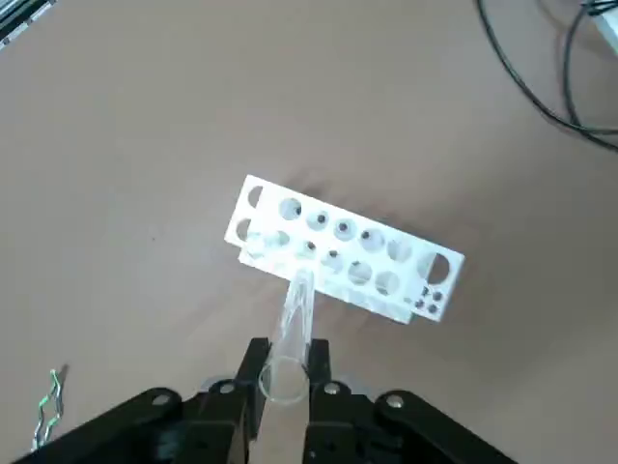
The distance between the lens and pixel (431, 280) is 45.0 centimeters.
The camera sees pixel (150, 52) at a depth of 45.8 centimeters.
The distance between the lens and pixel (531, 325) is 44.6 centimeters.
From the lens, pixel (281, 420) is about 47.2 centimeters away.
